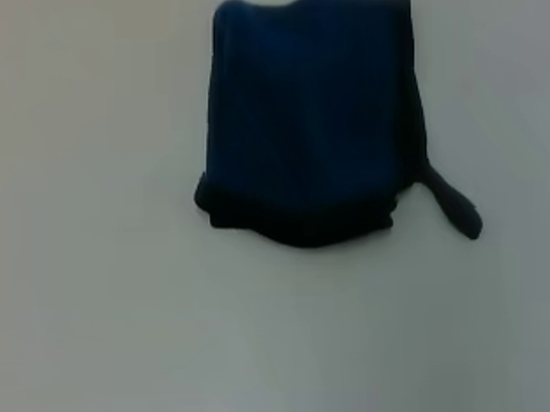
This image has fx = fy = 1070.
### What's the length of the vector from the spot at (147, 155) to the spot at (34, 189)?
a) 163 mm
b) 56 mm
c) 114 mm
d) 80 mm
b) 56 mm

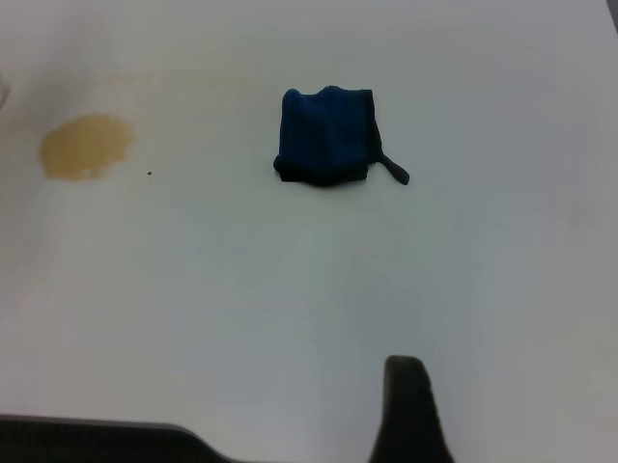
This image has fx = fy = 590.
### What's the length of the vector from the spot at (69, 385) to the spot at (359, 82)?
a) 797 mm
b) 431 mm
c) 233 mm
b) 431 mm

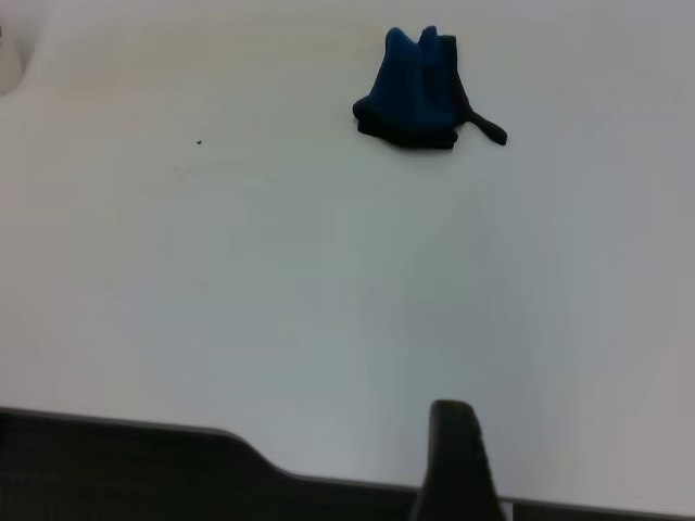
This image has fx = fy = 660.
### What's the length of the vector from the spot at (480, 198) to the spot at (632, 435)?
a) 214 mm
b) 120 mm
a) 214 mm

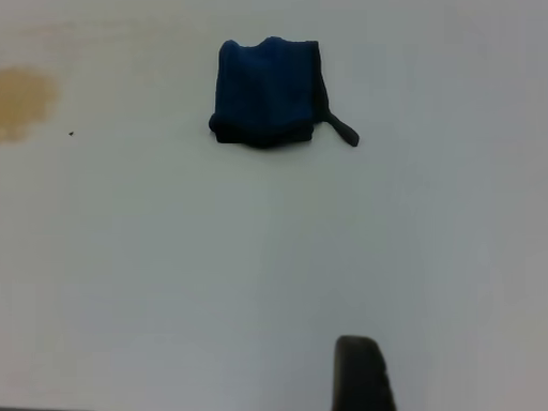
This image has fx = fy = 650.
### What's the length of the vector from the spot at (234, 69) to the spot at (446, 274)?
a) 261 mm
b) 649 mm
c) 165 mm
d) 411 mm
a) 261 mm

